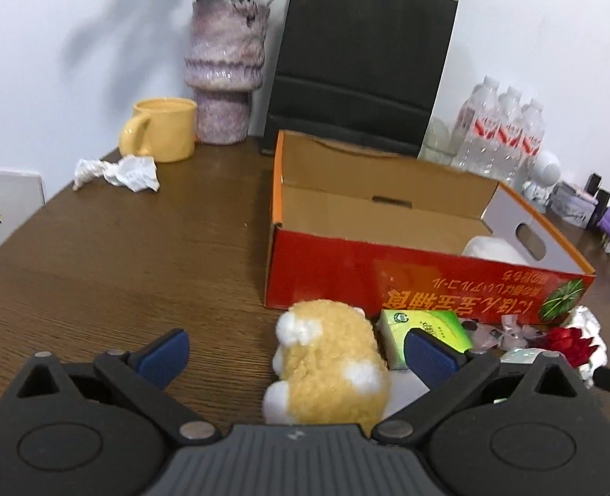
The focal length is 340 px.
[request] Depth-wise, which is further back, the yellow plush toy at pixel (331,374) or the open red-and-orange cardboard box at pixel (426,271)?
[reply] The open red-and-orange cardboard box.
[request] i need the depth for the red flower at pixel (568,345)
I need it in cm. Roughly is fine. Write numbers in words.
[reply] Twenty centimetres.
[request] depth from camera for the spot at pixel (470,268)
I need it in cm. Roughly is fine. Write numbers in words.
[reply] Twenty-three centimetres.
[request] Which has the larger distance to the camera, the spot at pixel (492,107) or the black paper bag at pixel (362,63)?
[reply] The spot at pixel (492,107).
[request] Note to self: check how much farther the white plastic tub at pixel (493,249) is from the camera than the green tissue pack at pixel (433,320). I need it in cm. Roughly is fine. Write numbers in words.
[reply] Seven centimetres.
